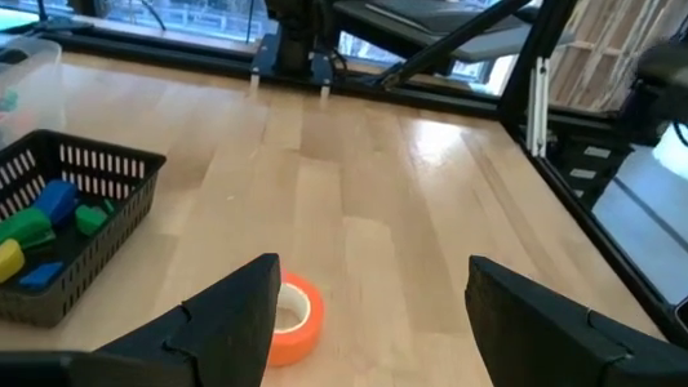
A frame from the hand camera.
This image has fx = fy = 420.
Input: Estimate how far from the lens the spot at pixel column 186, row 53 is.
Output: About 657 millimeters
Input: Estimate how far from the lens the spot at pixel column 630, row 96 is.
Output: About 735 millimeters
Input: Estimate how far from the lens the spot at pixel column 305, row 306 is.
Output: About 292 millimeters
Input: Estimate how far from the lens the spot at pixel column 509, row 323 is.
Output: About 84 millimeters
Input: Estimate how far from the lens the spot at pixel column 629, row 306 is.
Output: About 395 millimeters
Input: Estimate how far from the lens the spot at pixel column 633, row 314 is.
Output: About 387 millimeters
